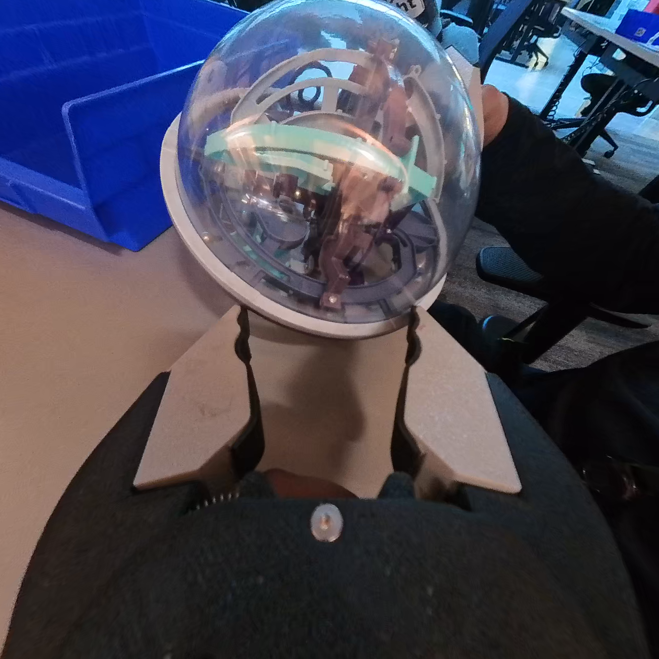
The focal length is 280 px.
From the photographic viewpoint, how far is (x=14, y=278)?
196mm

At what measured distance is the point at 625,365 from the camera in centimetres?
25.1

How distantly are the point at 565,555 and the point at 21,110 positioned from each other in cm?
47.0

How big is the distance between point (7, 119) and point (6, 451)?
1.031 ft

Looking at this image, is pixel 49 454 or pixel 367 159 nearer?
pixel 367 159

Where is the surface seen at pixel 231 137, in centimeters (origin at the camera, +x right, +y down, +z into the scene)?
(-3.5, -6.7, 9.7)

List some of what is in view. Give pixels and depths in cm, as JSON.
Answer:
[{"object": "beige tabletop", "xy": [71, 321], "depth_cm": 18.5}, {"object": "blue plastic bin", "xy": [89, 125], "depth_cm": 15.0}]

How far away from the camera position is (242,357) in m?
0.10

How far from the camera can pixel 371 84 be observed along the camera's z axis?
0.10m

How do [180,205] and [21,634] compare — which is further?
[180,205]

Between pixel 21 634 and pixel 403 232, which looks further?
pixel 403 232

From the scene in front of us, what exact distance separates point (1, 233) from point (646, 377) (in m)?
0.53

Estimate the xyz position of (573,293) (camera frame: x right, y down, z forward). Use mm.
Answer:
(320, -46, 362)

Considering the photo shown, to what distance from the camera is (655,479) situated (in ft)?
0.60

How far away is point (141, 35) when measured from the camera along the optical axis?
33.9cm

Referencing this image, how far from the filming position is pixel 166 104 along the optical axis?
0.19 metres

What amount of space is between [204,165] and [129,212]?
0.14 meters

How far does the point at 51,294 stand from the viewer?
193 mm
